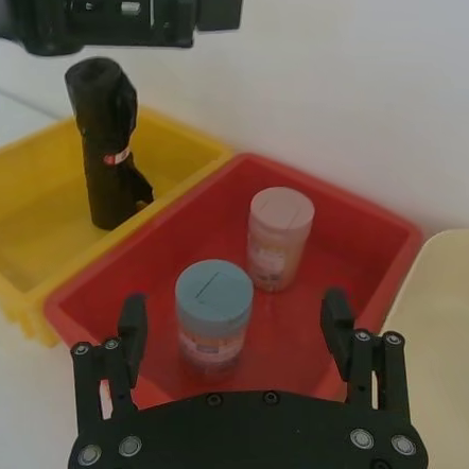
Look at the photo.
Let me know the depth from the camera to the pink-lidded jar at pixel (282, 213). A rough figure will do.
The depth is 32 centimeters.
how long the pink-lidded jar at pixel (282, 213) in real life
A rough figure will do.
Around 9 centimeters long.
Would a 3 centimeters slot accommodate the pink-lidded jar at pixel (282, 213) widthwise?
No.
